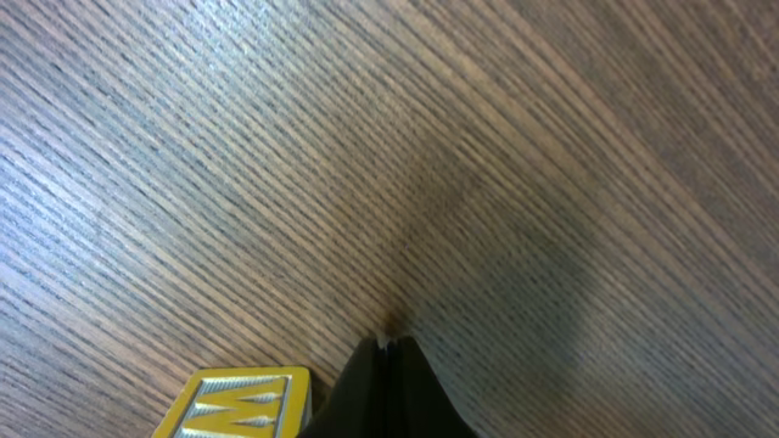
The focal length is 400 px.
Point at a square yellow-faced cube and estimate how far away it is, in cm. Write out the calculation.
Pixel: (236, 402)
Opposite edges: (174, 402), (309, 402)
Apparent size = 309 - 174 = 135 px
True size ~ 3.0 cm
Distance = focal length * true size / apparent size = 400 * 3.0 / 135 = 8.9 cm
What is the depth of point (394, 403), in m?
0.07
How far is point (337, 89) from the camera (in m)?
0.09
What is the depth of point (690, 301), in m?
0.11
